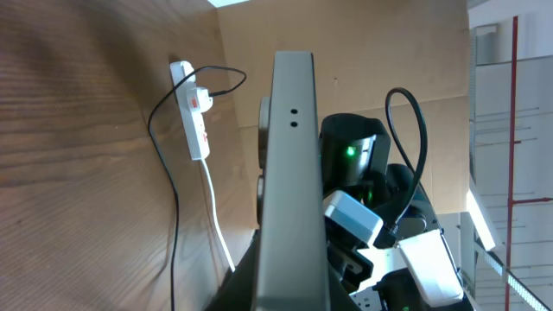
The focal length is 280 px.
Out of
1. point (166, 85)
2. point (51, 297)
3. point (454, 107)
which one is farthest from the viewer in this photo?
point (454, 107)

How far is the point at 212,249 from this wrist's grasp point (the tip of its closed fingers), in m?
0.62

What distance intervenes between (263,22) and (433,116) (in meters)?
0.64

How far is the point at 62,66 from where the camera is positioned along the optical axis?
311 millimetres

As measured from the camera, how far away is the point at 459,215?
3456 millimetres

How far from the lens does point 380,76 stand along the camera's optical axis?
913mm

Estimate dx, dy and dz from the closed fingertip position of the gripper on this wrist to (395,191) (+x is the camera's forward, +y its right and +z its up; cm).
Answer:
(21.1, 12.9, -0.5)

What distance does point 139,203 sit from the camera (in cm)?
41.7

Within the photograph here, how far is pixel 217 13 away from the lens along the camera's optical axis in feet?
3.09

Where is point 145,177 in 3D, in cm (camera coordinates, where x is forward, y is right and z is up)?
(44.0, -20.9, -3.4)

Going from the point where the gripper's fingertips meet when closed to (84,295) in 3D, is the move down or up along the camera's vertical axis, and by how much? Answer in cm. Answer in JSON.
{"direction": "down", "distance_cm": 11.8}

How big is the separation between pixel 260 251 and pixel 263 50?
0.96 meters

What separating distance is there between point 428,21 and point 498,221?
3081 millimetres

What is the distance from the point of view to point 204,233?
62.6 cm

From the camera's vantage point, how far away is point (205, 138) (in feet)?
2.07

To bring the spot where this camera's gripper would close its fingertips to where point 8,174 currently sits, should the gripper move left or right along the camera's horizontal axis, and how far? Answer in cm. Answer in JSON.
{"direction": "left", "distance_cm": 23.6}

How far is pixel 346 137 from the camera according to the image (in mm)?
272

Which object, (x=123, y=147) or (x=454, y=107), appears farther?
(x=454, y=107)

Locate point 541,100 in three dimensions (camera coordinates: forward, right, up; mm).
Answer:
(2639, 2494, 523)

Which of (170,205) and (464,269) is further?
(464,269)

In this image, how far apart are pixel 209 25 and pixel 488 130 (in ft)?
9.89

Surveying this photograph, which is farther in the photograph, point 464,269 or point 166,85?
point 464,269

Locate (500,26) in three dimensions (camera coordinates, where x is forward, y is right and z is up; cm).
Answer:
(256.1, 204.7, 119.3)

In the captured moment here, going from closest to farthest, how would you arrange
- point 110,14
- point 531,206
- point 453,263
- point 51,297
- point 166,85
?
point 51,297
point 453,263
point 110,14
point 166,85
point 531,206

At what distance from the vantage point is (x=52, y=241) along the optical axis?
0.27 metres

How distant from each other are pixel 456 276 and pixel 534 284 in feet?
13.02

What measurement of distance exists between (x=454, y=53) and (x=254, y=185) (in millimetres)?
802
